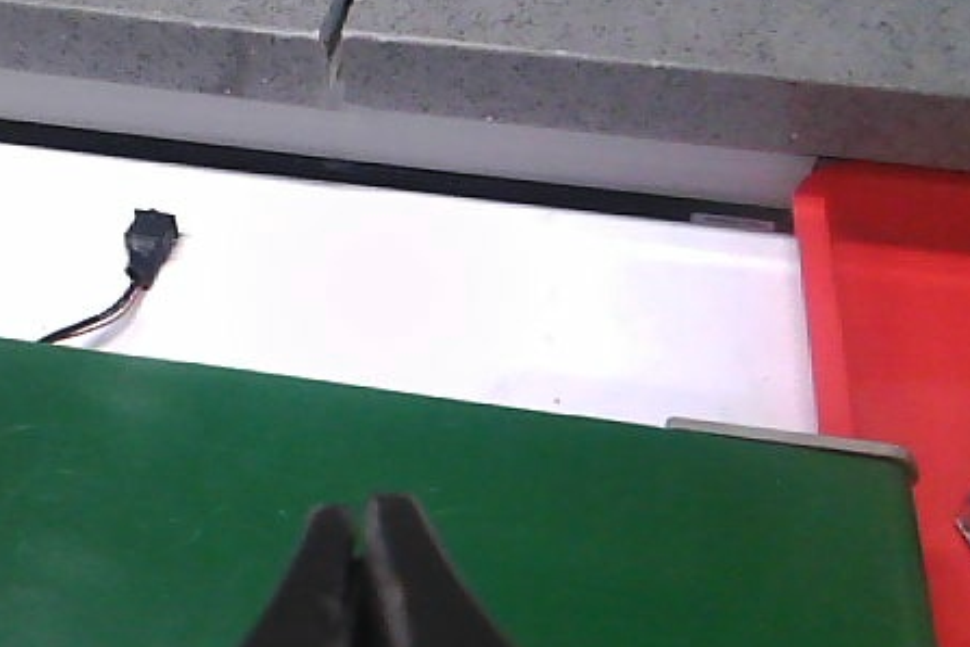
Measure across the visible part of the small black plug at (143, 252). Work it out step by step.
Actual size ≈ 3.6 cm
Opposite edges: (132, 278), (161, 213)
Size in pixels = √((161 − 132)² + (278 − 213)²) = 71 px
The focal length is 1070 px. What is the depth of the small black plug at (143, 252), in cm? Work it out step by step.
Distance from the camera = focal length × actual size / size in pixels = 1070 × 3.6 / 71 = 54.3 cm
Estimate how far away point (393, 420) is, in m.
0.36
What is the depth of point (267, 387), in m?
0.37
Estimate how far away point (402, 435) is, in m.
0.36
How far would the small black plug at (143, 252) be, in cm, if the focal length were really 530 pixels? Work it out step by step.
Distance from the camera = focal length × actual size / size in pixels = 530 × 3.6 / 71 = 26.9 cm
